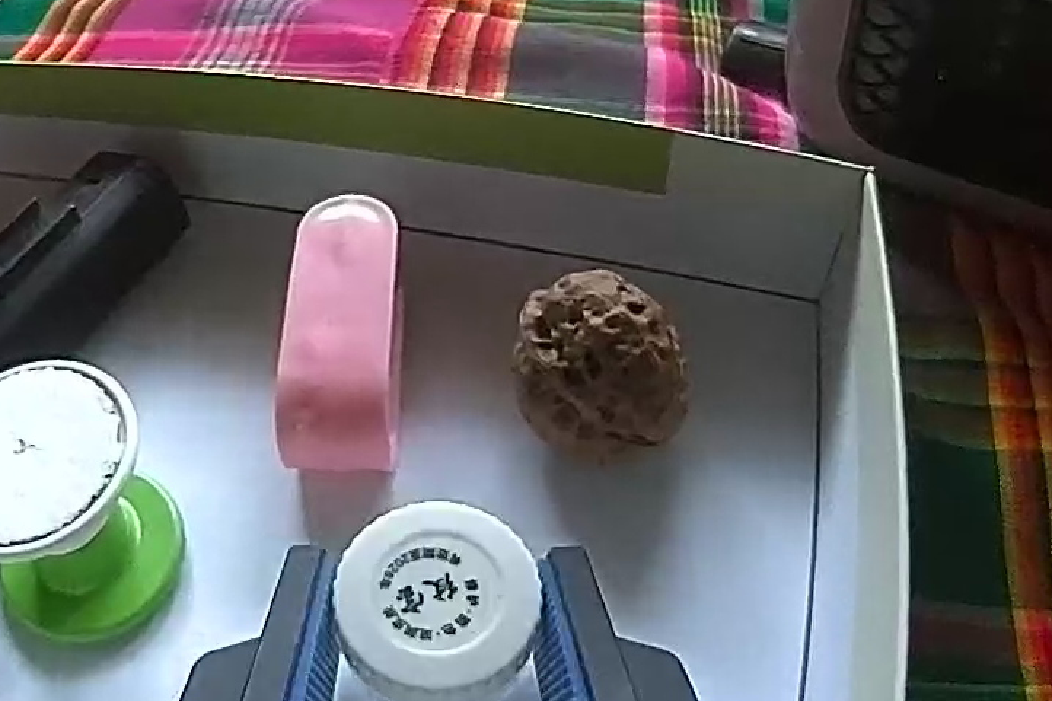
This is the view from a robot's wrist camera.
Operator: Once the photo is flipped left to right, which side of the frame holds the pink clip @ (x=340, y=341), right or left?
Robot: right
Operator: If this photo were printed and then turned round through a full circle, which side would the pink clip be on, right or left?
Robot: left
